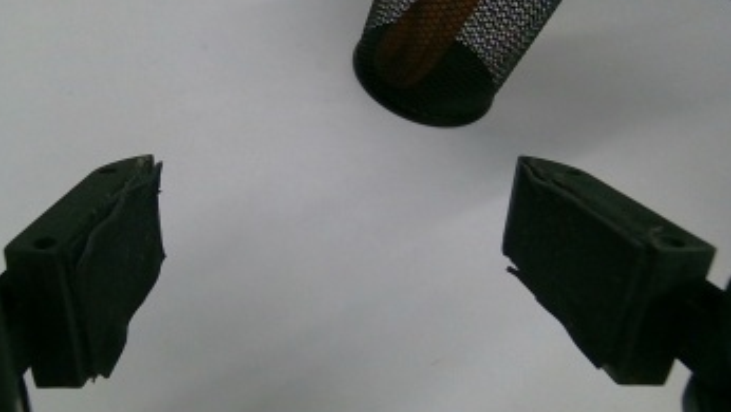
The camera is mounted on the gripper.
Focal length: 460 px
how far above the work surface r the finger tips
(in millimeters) Around 75 millimetres.
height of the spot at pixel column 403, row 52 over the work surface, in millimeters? Around 31 millimetres.
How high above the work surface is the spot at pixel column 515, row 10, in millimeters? Around 69 millimetres.
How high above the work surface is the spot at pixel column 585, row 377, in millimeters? Around 0 millimetres.
